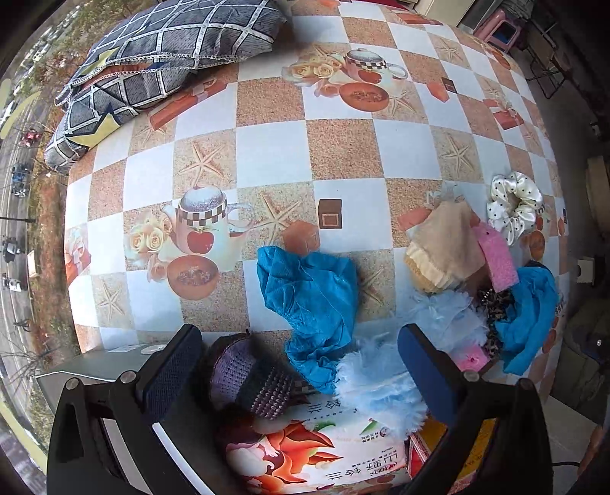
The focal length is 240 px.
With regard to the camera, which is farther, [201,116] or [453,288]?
[201,116]

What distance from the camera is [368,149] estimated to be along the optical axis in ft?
0.632

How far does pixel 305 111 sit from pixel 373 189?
9.9cm

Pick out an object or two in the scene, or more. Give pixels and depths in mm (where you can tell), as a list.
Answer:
- pink sponge (498, 255): 134 mm
- blue cloth (313, 301): 172 mm
- flowered package (317, 453): 134 mm
- polka-dot scrunchie (515, 206)
- tablecloth (339, 152): 193 mm
- beige cloth (442, 248): 150 mm

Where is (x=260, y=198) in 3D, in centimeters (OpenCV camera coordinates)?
(-3.3, -5.2, 19.4)

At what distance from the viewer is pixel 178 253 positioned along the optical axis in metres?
0.195

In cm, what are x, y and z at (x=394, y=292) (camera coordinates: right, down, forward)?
(8.5, 2.9, 19.6)

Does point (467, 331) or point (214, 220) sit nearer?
point (467, 331)

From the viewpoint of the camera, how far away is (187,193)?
19.4 cm

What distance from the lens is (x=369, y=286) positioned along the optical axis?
0.197 metres

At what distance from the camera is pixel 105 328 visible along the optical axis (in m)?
0.198

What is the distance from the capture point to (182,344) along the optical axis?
9.0cm

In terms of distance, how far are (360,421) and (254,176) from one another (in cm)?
21.7

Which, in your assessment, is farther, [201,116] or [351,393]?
[201,116]

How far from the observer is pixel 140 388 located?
58 mm

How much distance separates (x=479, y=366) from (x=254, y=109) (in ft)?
1.016

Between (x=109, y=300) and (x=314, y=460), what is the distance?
259 mm

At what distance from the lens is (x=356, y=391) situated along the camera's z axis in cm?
12.3
